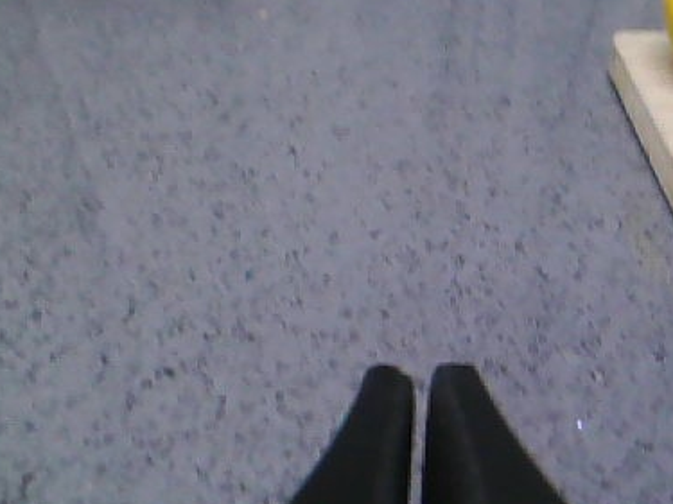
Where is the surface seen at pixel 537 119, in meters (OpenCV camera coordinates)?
(0.083, -0.055, 0.357)

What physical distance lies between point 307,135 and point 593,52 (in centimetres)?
16.0

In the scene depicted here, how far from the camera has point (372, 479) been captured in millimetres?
84

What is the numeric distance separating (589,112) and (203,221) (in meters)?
0.170

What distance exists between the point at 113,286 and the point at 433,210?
0.345 ft

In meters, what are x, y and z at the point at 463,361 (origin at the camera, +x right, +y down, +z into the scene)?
(0.034, 0.029, 0.240)

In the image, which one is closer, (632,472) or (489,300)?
(632,472)

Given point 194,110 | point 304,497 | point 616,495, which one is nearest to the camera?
point 304,497

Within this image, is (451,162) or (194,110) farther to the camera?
(194,110)

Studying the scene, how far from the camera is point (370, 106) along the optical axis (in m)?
0.371

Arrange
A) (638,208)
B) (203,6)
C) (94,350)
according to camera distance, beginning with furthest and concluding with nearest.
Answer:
(203,6) → (638,208) → (94,350)

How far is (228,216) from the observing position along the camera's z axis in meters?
0.302

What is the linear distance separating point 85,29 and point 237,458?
295 millimetres

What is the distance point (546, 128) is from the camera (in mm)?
351

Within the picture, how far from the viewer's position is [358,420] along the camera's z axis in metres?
0.098

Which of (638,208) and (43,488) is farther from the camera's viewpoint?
(638,208)

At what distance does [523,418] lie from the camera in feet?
0.730

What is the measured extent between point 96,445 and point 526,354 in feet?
0.365

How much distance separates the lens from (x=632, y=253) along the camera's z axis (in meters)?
0.278

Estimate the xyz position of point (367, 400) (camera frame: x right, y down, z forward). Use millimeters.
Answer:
(4, 17, 103)

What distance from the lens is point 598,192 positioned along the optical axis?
30.9cm

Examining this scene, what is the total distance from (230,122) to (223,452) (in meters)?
0.172

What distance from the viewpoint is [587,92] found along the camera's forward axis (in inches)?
14.93
